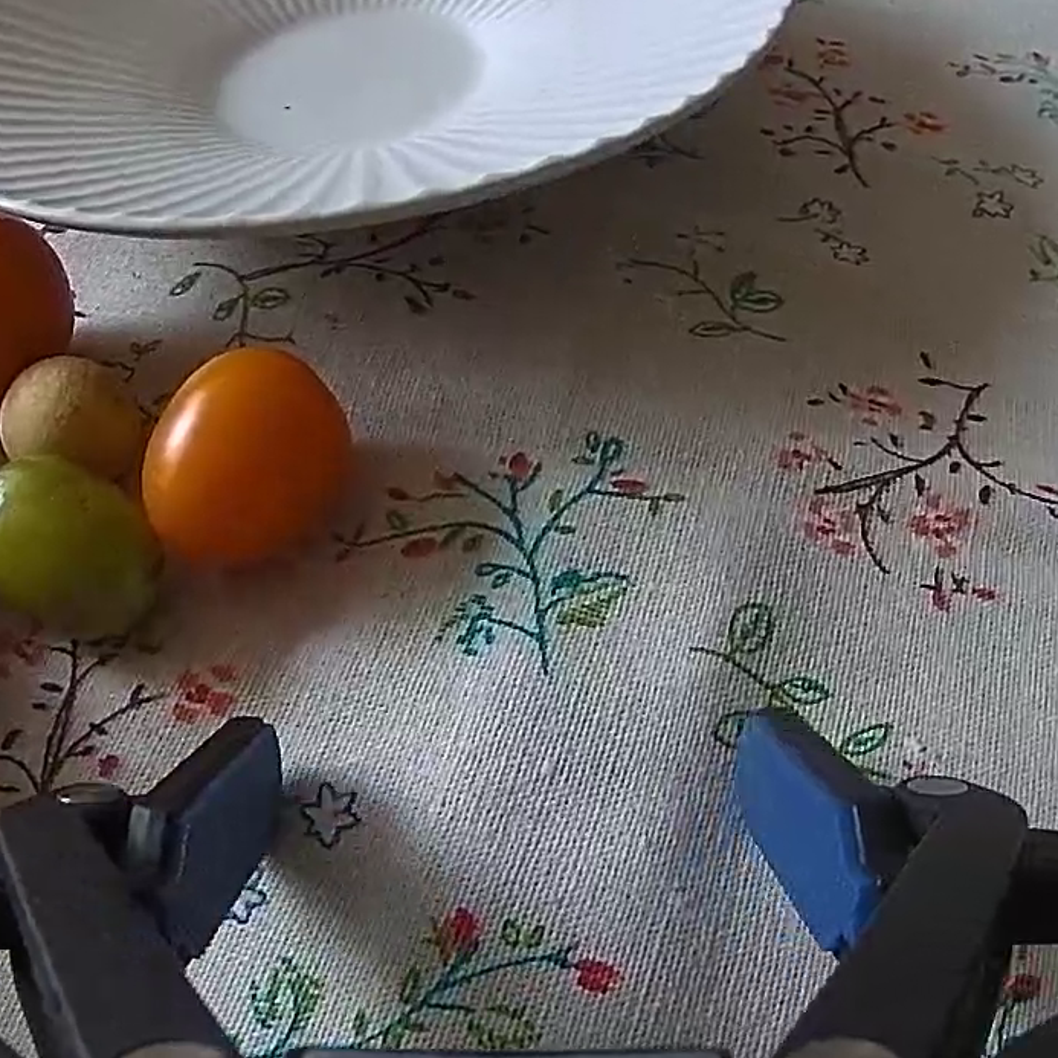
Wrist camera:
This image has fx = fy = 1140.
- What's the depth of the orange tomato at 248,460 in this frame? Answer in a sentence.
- The photo places the orange tomato at 248,460 at a depth of 17.1 cm.
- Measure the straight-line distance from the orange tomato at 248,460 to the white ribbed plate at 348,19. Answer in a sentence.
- The real-world distance between the orange tomato at 248,460 and the white ribbed plate at 348,19 is approximately 16.5 cm.
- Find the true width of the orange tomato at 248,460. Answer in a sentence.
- A grasp on the orange tomato at 248,460 requires a jaw opening of about 3.6 cm.
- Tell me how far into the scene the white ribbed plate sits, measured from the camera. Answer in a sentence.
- The white ribbed plate appears at a camera distance of 28.5 cm.
